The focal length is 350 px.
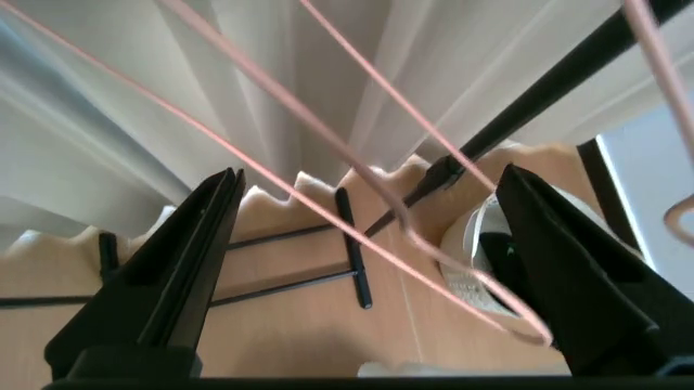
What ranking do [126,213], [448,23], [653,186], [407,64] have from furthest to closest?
1. [653,186]
2. [126,213]
3. [407,64]
4. [448,23]

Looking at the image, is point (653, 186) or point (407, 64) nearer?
point (407, 64)

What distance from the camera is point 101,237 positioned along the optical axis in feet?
3.60

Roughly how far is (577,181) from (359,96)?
1.13 meters

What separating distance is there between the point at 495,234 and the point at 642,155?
0.53 m

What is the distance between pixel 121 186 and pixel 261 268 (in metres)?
0.47

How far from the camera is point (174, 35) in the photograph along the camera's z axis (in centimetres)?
45.1

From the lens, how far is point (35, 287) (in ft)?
3.45

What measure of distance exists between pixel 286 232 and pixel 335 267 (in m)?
0.20

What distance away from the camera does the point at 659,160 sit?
1.11 meters

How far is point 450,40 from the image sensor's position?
24.15 inches

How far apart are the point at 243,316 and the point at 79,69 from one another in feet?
2.88

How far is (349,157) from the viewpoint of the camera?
35.71 inches

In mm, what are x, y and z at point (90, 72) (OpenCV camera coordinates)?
(-291, -141, 407)

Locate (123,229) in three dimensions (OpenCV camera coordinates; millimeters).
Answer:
(-629, 99, 1009)

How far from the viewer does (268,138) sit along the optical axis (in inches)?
28.80

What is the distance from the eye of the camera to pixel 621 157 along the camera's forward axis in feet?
4.04

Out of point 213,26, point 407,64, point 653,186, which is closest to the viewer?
point 213,26

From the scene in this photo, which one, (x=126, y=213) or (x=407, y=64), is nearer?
(x=407, y=64)

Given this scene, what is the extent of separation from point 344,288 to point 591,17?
0.93 metres

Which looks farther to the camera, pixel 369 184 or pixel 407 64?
pixel 369 184

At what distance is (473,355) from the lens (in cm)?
115.0

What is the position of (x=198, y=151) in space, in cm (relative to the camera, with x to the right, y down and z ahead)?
(-29.6, -8.9, 72.7)
